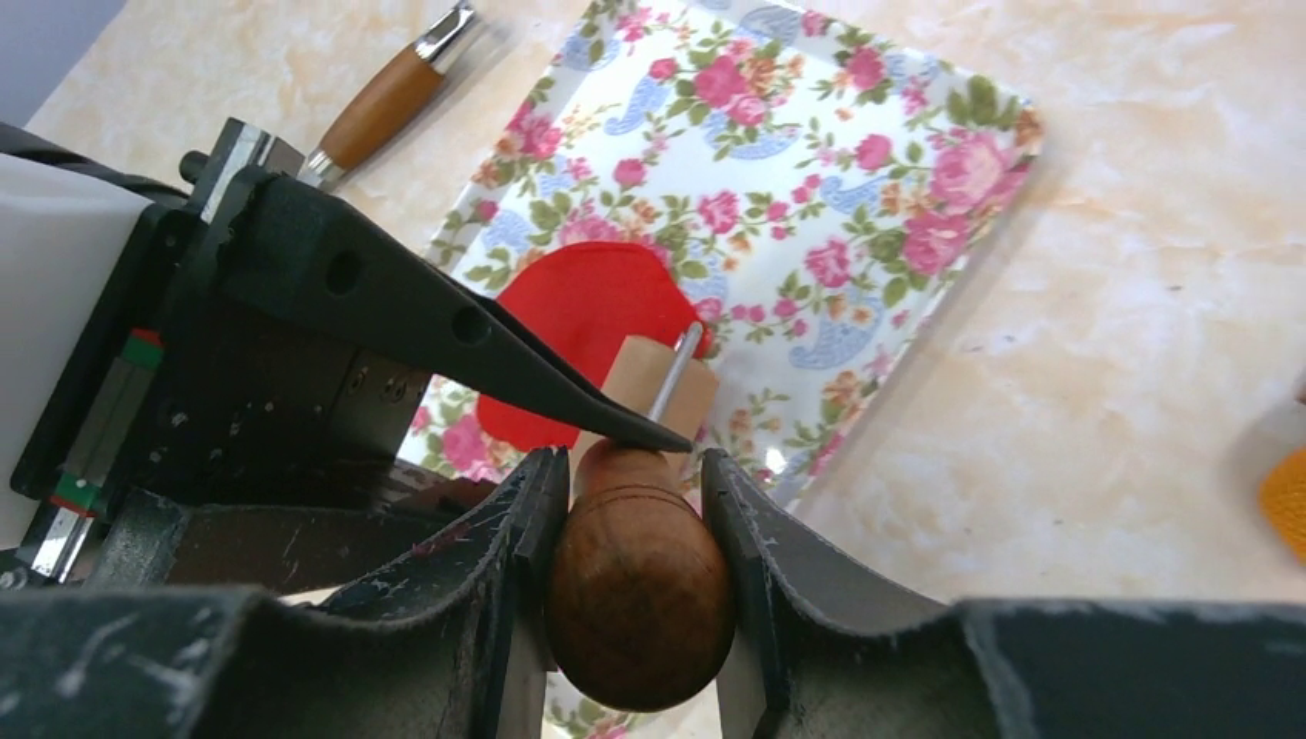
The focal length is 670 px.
If this photo were rotated a quarter turn anticlockwise, which part would the brown wooden handle at 391,99 end up in, bottom or top?
bottom
Of two statements, 'the brown wooden handle at 391,99 is left of the centre' and 'the brown wooden handle at 391,99 is right of the centre', which is true, the first or the second?
the first
